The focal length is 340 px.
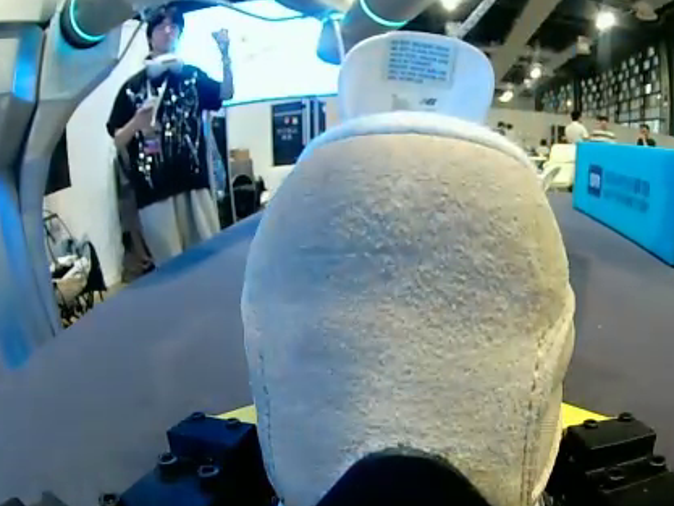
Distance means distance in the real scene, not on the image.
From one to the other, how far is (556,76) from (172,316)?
8.136 m

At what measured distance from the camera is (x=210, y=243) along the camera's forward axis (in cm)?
48.7

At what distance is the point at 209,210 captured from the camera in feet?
4.996

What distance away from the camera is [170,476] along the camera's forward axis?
0.061 metres

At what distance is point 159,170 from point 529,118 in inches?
269.05

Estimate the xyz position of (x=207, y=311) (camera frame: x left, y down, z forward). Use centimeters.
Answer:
(11.2, 4.7, 27.3)

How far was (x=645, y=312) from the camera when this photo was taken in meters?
0.183

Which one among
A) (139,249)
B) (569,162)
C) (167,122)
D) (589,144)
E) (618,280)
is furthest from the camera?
(139,249)

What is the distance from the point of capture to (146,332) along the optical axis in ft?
0.803

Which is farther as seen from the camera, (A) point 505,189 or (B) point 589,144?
(B) point 589,144

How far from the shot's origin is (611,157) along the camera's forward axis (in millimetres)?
396

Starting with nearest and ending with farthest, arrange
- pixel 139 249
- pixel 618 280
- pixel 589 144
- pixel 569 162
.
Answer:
pixel 618 280
pixel 589 144
pixel 569 162
pixel 139 249

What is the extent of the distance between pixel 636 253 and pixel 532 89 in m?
7.584

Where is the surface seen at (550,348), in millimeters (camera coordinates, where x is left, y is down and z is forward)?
(-40, 18, 54)

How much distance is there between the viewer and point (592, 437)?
5.7 cm

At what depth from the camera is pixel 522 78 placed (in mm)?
5884

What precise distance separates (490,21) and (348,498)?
786.0 cm

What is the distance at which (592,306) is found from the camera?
8.21 inches

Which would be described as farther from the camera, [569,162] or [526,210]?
[569,162]

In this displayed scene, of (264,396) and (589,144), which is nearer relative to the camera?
(264,396)

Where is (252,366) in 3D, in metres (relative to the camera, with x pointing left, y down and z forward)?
(0.019, 0.024, 0.069)

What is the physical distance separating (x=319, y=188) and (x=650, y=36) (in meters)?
8.104

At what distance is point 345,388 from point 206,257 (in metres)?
0.405
